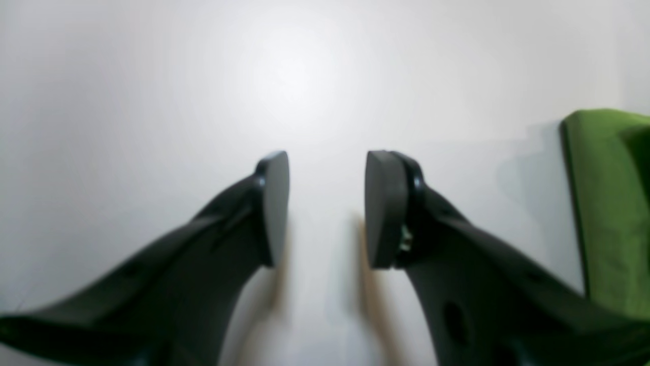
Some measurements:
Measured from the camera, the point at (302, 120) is 15 centimetres away.
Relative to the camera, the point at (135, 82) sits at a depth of 15 centimetres.
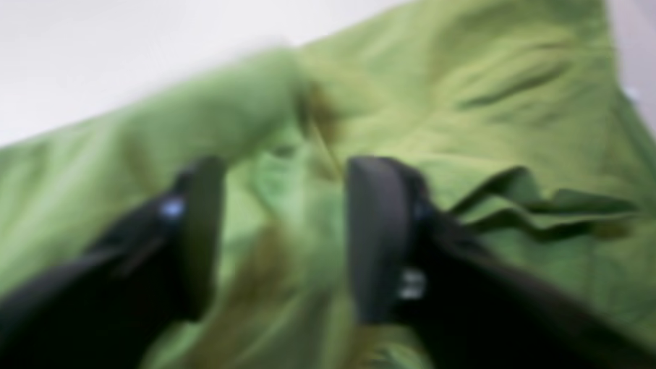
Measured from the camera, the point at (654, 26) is 29 centimetres away.
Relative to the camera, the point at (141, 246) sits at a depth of 8 centimetres.
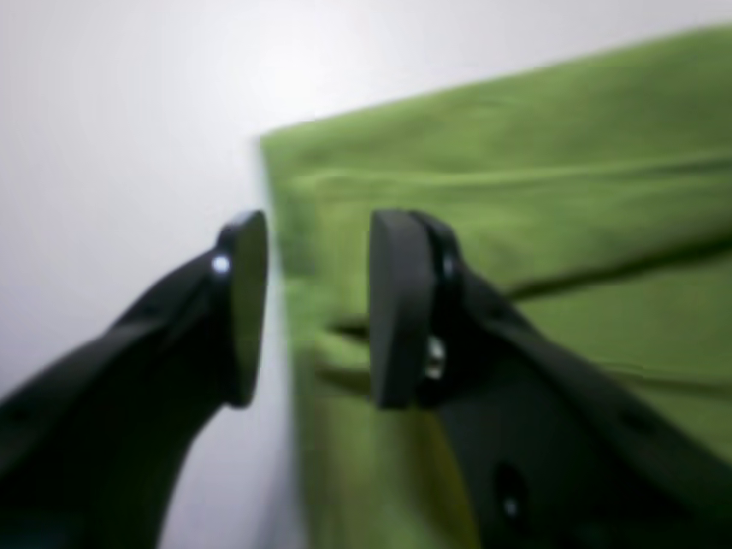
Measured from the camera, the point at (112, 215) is 19 centimetres away.
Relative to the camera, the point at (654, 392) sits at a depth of 17 centimetres.
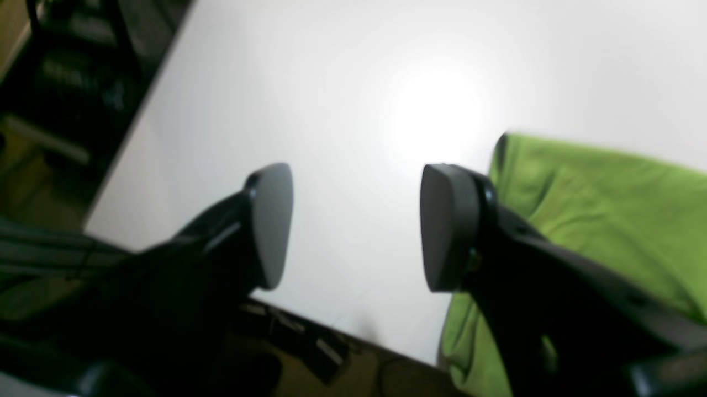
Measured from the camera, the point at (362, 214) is 23 centimetres away.
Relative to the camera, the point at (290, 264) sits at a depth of 23 centimetres.
